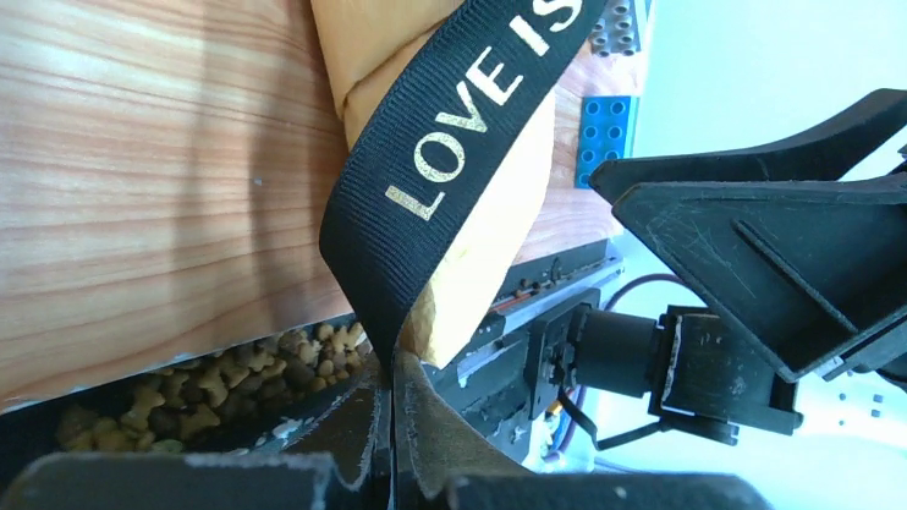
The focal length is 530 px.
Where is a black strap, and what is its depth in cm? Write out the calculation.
Pixel: (451, 115)
Edges: (373, 115), (488, 182)
Span in the image = √((488 - 373)² + (182 - 115)²) = 133 px
Physical span ≈ 2.7 cm
Depth = focal length × physical span / span in the image = 530 × 2.7 / 133 = 10.8 cm
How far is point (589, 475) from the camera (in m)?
0.034
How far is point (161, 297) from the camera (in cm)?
10.5
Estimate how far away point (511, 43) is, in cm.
10.5
